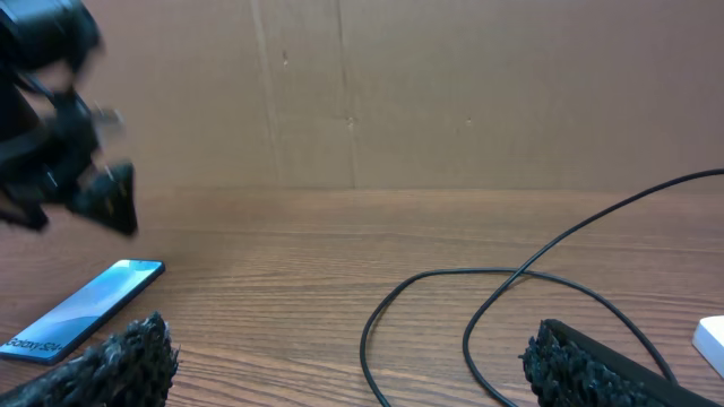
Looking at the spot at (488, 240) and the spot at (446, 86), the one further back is the spot at (446, 86).
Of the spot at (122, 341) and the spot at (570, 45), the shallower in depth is the spot at (122, 341).
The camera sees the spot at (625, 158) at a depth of 540 millimetres.
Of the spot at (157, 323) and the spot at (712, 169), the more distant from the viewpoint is the spot at (712, 169).
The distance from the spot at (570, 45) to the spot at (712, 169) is 272 millimetres.
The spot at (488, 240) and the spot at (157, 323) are 438 millimetres apart.
